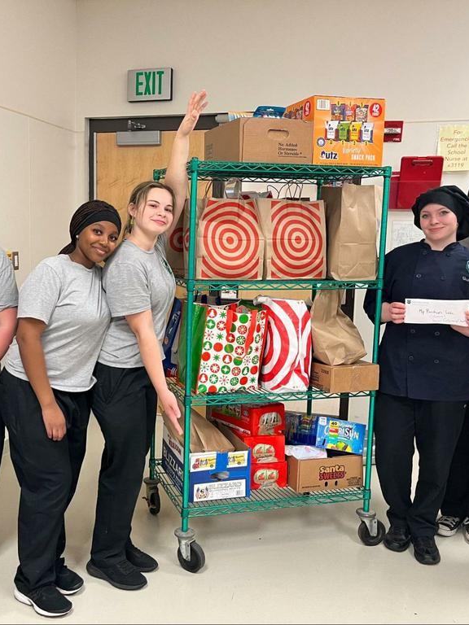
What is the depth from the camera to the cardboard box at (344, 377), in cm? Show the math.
Opposite edges: (310, 378), (378, 377)
Real span across the line of sight ~ 29.0 cm
Span in pixels = sqrt((378 - 310)**2 + (378 - 377)**2) = 68 px
Focal length ~ 620 px
Depth = focal length * real span / span in pixels = 620 * 29.0 / 68 = 264.4 cm
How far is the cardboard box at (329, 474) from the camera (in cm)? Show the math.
Opposite edges: (287, 475), (363, 472)
Real span across the line of sight ~ 34.0 cm
Span in pixels = sqrt((363 - 287)**2 + (475 - 472)**2) = 76 px
Depth = focal length * real span / span in pixels = 620 * 34.0 / 76 = 277.4 cm
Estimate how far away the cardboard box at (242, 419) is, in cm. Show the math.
Opposite edges: (210, 418), (285, 415)
Real span across the line of sight ~ 33.5 cm
Span in pixels = sqrt((285 - 210)**2 + (418 - 415)**2) = 75 px
Depth = focal length * real span / span in pixels = 620 * 33.5 / 75 = 276.9 cm
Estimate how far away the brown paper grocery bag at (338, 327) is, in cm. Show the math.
Opposite edges: (338, 289), (338, 366)
Real span across the line of sight ~ 33.4 cm
Span in pixels = 366 - 289 = 77 px
Depth = focal length * real span / span in pixels = 620 * 33.4 / 77 = 268.9 cm
